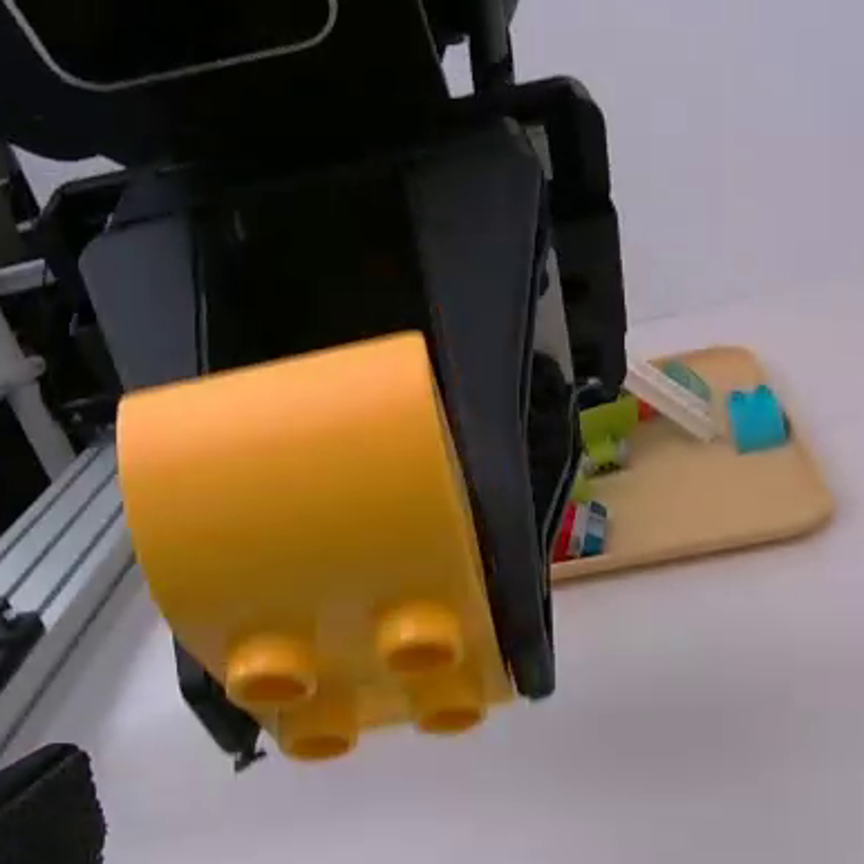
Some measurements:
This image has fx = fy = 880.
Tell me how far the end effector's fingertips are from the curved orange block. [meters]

I estimate 0.04 m.

